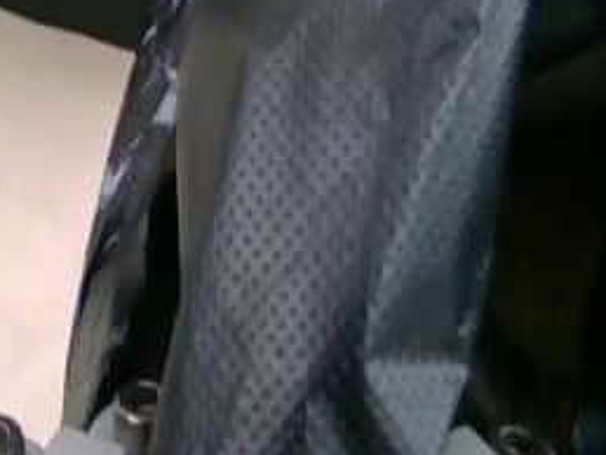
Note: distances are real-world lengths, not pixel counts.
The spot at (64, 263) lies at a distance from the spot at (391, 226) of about 450 millimetres.
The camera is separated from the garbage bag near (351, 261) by 75 millimetres.
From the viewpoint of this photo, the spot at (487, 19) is 80 millimetres away.
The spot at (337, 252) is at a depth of 75 millimetres.
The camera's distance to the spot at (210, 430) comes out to 76 millimetres.
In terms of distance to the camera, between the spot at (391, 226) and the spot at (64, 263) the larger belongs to the spot at (64, 263).
